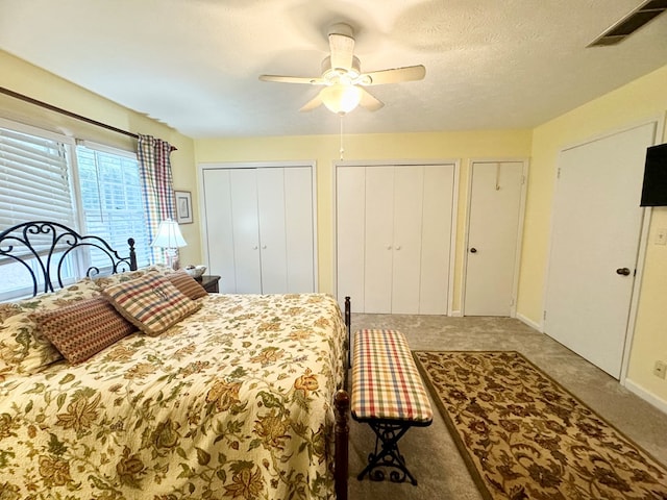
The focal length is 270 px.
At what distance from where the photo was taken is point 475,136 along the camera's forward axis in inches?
135

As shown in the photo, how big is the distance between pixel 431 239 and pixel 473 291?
2.95 ft

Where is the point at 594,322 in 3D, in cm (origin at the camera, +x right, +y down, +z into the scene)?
(239, 66, 250)

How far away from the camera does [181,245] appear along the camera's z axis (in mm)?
2695

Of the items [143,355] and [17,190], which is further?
[17,190]

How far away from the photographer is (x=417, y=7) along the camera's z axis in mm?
1357

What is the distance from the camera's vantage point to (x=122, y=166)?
2.59 meters

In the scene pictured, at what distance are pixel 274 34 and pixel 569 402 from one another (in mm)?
3187

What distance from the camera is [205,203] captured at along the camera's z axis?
3811 mm

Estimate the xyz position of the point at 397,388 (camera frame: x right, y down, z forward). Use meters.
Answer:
(0.34, 0.73, 1.45)

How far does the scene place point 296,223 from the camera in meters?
3.78

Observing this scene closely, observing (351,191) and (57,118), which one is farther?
(351,191)

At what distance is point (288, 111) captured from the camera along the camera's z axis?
273cm

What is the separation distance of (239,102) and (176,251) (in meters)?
1.76

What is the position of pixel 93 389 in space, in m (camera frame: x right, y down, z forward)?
(-1.03, 0.60, 1.17)

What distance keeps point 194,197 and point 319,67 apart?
8.60 ft

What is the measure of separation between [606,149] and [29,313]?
4.26 meters

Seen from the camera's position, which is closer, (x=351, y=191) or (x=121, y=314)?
(x=121, y=314)

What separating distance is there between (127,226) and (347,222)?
2.44 meters

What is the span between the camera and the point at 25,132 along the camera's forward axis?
5.94 ft

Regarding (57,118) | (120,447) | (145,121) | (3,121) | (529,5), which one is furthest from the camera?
(145,121)

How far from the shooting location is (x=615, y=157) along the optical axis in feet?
7.59

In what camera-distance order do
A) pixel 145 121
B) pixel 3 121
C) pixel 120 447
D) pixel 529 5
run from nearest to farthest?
pixel 120 447
pixel 529 5
pixel 3 121
pixel 145 121
